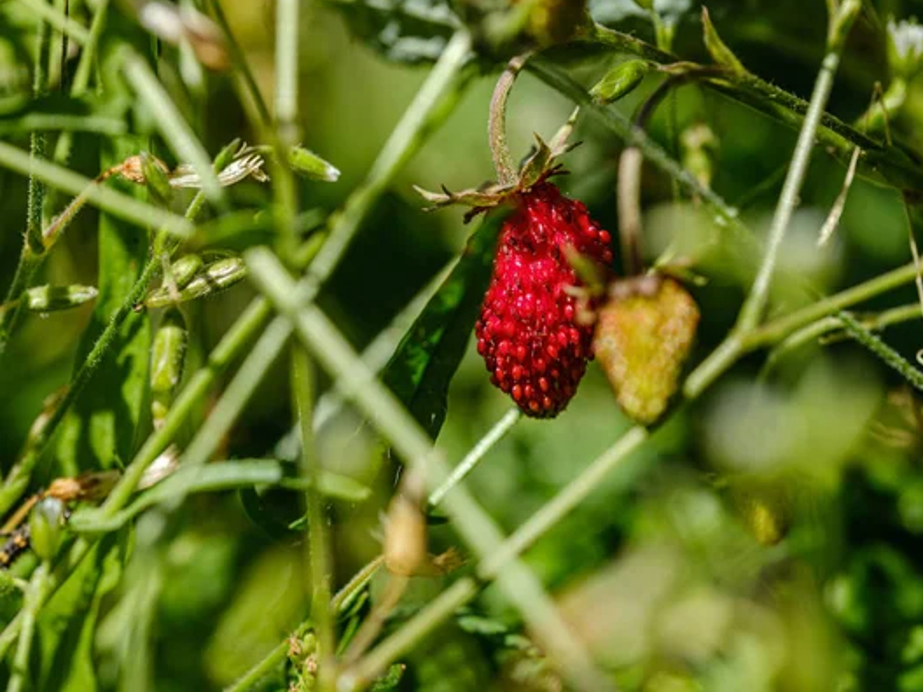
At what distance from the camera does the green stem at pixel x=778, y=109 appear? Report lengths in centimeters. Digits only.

14.1

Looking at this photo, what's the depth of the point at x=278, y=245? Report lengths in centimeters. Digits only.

11.1

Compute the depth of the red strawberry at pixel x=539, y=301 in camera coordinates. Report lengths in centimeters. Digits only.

13.8

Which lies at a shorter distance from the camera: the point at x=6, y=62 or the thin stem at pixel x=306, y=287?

thin stem at pixel x=306, y=287

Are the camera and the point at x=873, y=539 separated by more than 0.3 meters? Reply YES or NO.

NO

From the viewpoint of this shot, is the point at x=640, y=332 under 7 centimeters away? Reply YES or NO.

NO

